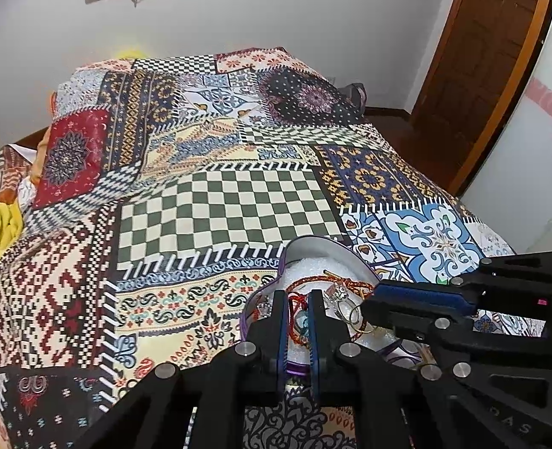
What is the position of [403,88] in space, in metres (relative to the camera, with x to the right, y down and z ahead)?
(1.019, -1.141, 1.763)

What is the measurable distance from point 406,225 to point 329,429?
0.22 metres

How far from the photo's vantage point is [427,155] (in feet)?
5.34

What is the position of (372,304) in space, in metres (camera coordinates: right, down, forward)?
(0.050, 0.042, 0.125)

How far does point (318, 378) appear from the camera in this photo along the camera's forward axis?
0.07m

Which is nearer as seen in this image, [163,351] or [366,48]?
[163,351]

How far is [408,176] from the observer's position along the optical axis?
1.060 ft

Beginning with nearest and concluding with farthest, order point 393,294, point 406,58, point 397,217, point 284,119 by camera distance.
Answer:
point 393,294, point 397,217, point 284,119, point 406,58

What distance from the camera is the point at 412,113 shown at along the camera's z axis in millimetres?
1865

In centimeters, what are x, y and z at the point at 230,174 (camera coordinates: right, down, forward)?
(-4.7, -5.0, 26.1)

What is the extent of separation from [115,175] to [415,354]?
466 mm

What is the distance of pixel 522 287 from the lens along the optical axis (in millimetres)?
84

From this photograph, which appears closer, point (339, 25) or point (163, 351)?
point (163, 351)

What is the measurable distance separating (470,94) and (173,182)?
1.96 metres

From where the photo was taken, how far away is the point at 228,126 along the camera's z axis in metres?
0.43

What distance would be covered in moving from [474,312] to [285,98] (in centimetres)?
61.5

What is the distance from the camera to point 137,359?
14.2 cm

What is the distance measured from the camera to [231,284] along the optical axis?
18.3cm

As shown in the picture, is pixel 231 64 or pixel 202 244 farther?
pixel 231 64

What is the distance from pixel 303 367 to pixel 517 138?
122.9cm

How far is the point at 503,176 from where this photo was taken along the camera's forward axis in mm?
813

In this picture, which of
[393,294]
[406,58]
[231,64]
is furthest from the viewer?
[406,58]

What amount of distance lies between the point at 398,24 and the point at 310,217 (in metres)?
1.90
